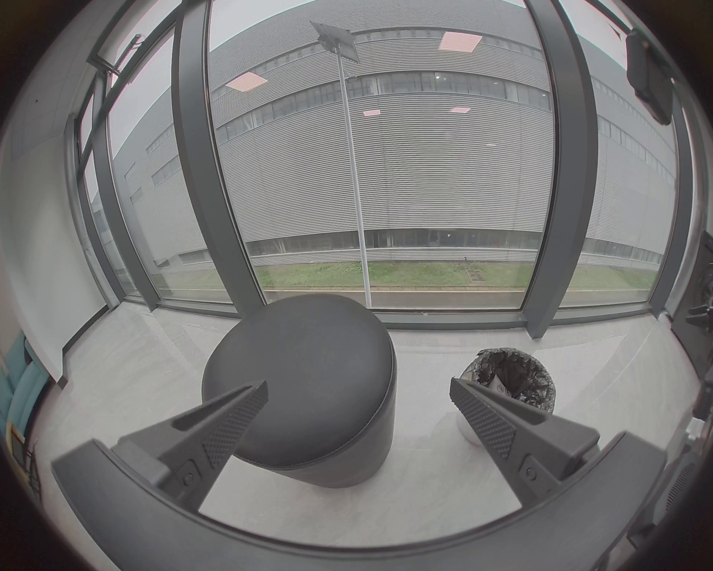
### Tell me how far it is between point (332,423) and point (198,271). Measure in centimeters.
Roughly 143.0cm in a straight line.

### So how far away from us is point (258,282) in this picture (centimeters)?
100.2cm, roughly.

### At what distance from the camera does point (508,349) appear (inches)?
It's about 17.0in away.

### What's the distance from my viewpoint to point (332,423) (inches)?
Approximately 7.0in.

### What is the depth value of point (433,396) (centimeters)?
Maybe 59.2cm.

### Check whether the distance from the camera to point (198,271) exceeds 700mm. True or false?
True.

